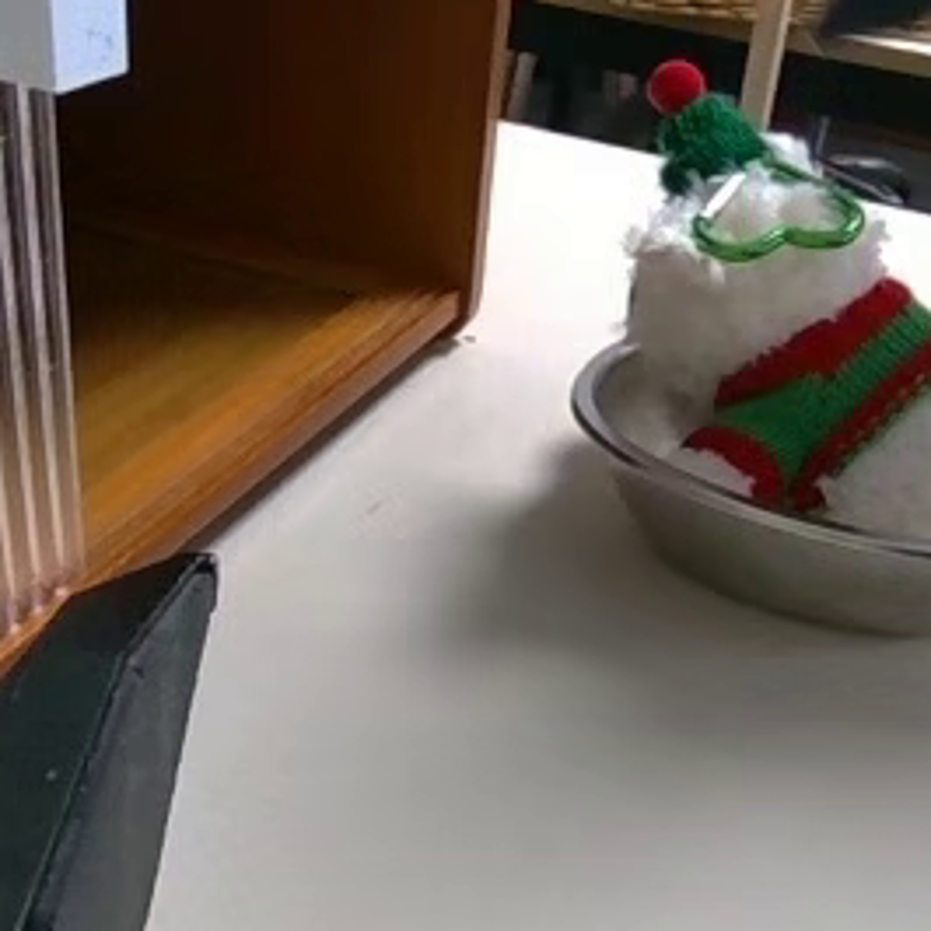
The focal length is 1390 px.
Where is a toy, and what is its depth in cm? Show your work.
Pixel: (824, 397)
Edges: (679, 467), (880, 257)
Span in pixels = √((880 - 679)² + (467 - 257)²) = 291 px
Real span ≈ 7.3 cm
Distance = focal length × real span / span in pixels = 1390 × 7.3 / 291 = 34.9 cm
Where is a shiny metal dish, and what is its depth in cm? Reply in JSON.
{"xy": [817, 572], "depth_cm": 34.1}
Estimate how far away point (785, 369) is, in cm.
35.0
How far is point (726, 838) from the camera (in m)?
0.285
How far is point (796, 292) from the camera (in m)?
0.339
